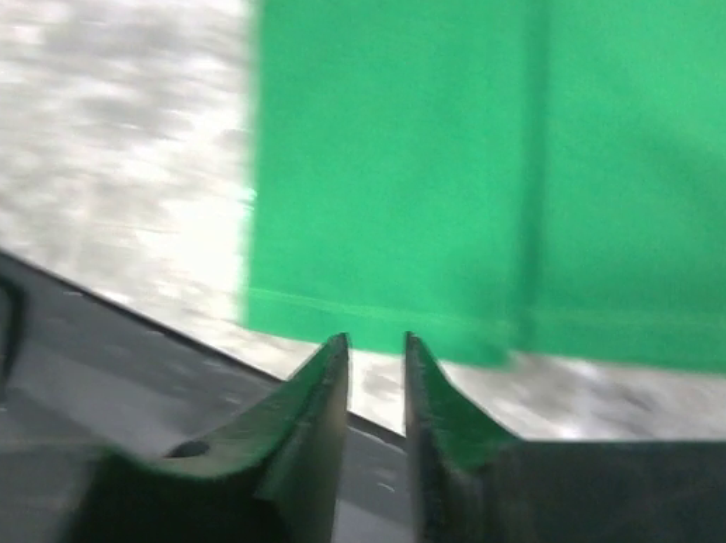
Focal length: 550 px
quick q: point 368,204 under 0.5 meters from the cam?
Yes.

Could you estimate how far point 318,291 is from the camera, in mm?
227 millimeters.

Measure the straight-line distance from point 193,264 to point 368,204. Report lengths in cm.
8.6 centimeters.

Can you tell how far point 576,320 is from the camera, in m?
0.194 meters.

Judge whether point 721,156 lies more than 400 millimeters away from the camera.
No.

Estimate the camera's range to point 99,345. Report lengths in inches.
10.6 inches.

